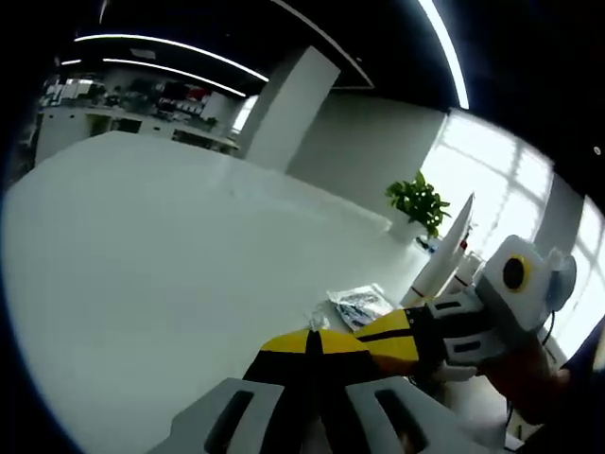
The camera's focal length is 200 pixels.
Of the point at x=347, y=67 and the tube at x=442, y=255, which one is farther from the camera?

point at x=347, y=67

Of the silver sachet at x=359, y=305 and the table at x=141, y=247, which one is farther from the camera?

silver sachet

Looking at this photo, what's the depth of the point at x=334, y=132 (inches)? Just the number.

118.7

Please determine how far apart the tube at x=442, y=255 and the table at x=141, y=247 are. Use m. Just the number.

0.324

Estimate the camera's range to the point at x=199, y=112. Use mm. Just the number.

4001

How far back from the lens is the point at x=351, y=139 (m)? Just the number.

2.798

